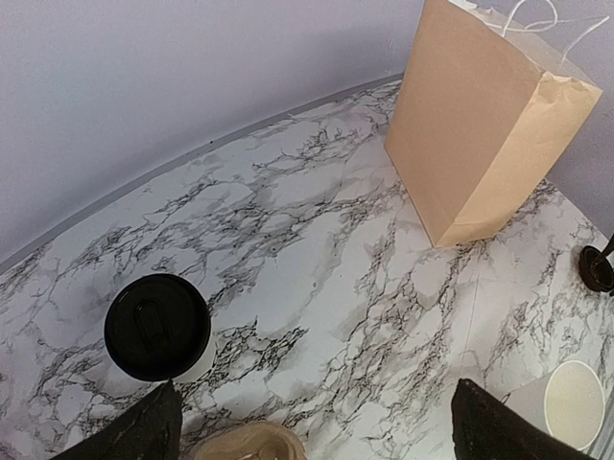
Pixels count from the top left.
The camera depth at the spot at (550, 202) is 496 millimeters.
The tall tan paper bag at (485, 125) sits 283 millimeters from the camera.
Relative to the camera, the lidded cup at (156, 326) sits at a depth of 214 millimeters.
From the viewpoint of this photo, the spot at (294, 267) is 388 millimeters away.
Along the camera's viewing axis, the spot at (323, 445) is 276 millimeters out.
From the viewpoint of this photo, the spot at (86, 291) is 343 millimeters away.
From where the picture was taken, the spot at (120, 41) is about 304 millimeters away.
